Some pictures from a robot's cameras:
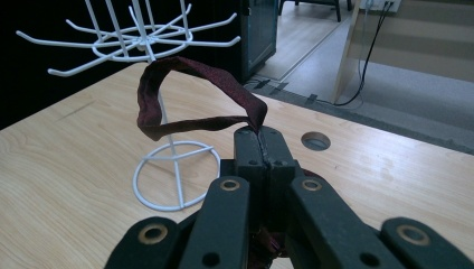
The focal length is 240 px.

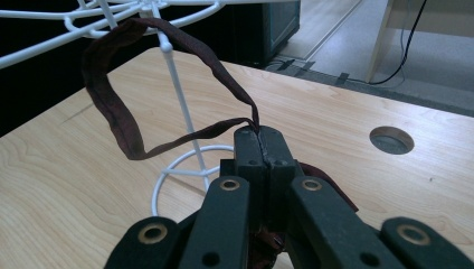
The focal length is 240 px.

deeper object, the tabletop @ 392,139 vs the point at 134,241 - The tabletop @ 392,139.
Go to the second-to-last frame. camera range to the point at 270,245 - 4 inches.
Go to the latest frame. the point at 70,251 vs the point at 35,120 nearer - The point at 70,251.
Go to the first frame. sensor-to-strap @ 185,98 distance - 21 inches.
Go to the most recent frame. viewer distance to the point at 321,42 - 75 inches.
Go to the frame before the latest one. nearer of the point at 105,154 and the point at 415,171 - The point at 415,171.
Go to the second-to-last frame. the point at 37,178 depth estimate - 15 inches.
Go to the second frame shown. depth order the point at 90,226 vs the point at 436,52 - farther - The point at 436,52.
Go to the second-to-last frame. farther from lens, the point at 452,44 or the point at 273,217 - The point at 452,44.
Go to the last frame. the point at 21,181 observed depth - 13 inches.
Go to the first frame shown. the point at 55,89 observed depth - 35 inches.
